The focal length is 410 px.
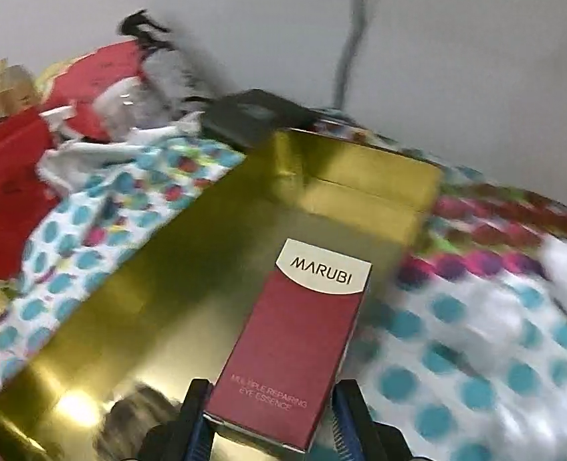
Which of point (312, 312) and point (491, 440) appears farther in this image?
point (491, 440)

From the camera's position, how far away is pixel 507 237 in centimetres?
31.3

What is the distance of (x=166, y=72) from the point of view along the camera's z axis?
0.506 m

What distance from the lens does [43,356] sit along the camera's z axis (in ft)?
0.678

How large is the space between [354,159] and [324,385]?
0.271 meters

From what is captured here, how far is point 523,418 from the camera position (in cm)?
16.4

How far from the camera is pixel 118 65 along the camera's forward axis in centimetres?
53.5

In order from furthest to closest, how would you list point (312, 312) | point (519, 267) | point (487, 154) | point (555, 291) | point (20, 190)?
point (20, 190), point (487, 154), point (519, 267), point (555, 291), point (312, 312)

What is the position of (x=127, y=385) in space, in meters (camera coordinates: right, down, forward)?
(-0.099, 0.096, 0.234)

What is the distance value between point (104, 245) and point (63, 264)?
43mm

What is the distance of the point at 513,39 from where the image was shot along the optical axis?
0.973ft

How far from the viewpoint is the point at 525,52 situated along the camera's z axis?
296 mm

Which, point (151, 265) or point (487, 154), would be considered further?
point (487, 154)

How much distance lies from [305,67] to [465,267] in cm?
29.7

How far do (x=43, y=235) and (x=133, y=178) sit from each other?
0.117 metres

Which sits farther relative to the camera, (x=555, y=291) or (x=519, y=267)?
(x=519, y=267)

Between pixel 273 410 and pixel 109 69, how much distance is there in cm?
58.2

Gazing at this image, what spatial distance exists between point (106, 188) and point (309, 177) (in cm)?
21.0

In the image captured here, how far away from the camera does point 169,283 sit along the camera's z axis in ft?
0.969

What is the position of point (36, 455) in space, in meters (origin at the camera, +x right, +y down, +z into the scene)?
(-0.155, 0.135, 0.193)

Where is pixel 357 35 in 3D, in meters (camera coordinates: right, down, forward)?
(0.077, -0.207, 0.395)

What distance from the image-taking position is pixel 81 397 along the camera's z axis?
22.7 centimetres

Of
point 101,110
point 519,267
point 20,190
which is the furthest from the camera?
point 101,110
